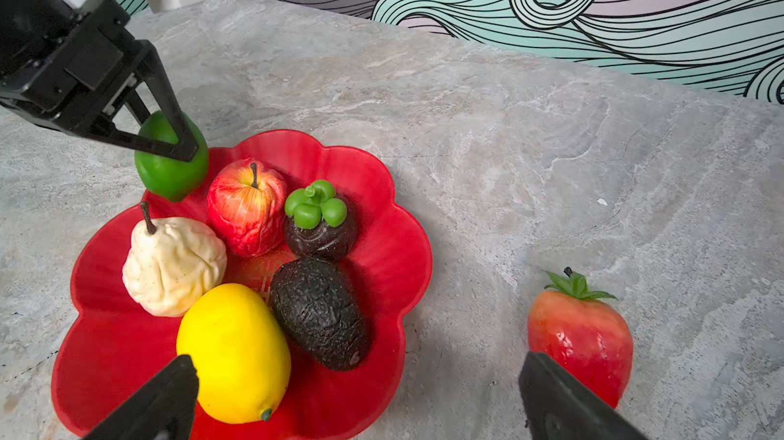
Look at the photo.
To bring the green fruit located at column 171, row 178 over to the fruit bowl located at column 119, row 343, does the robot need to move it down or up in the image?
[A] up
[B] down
B

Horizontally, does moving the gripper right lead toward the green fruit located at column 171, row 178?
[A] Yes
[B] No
B

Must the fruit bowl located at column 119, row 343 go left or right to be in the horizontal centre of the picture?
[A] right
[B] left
A

